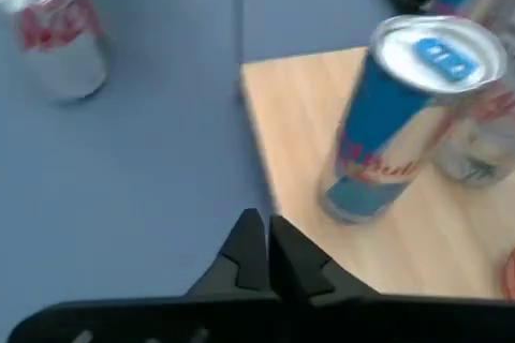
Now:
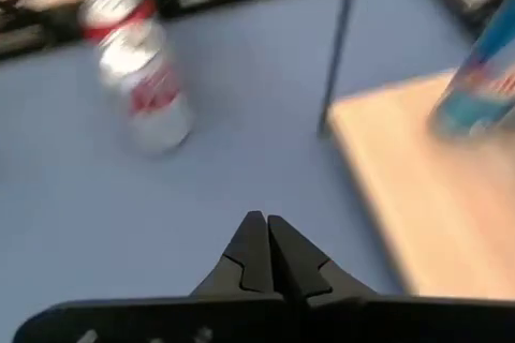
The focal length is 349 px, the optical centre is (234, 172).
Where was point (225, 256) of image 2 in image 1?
on the gripper
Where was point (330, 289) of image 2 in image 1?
on the gripper
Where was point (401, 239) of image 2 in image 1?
[283, 194]
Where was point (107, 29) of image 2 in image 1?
out of view
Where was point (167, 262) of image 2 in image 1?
[48, 207]
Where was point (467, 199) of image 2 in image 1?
hidden
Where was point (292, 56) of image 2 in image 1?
[224, 25]
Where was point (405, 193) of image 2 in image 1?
[296, 150]
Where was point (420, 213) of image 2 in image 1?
[307, 171]
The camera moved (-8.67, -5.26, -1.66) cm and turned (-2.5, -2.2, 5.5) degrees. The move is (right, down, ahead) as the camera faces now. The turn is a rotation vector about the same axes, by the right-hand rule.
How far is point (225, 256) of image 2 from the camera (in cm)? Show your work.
Match in image 1: it moves with the camera, so can't triangulate
Estimated depth ≈ 7.5 cm
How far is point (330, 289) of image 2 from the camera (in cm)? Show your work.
Match in image 1: it moves with the camera, so can't triangulate
Estimated depth ≈ 6.2 cm
